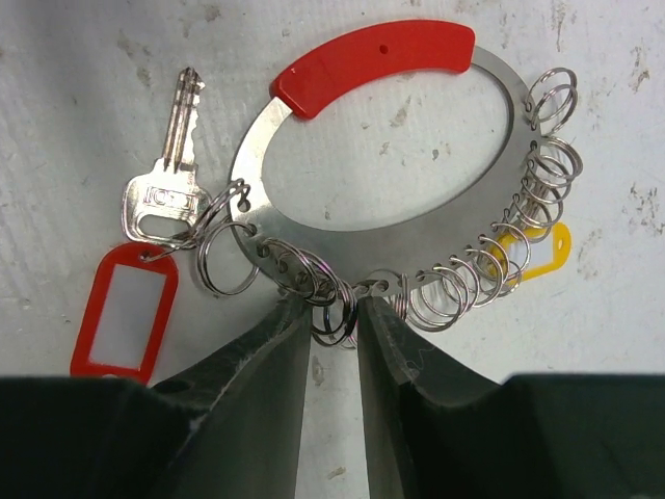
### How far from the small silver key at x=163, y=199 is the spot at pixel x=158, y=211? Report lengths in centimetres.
0.4 cm

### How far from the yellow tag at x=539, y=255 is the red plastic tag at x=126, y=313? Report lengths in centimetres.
16.8 cm

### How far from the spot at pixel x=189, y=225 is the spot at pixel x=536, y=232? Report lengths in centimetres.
14.2 cm

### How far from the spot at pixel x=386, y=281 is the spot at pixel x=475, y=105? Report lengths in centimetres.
7.8 cm

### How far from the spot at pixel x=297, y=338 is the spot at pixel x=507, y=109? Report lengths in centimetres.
12.9 cm

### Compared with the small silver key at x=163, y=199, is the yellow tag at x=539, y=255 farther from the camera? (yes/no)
Yes

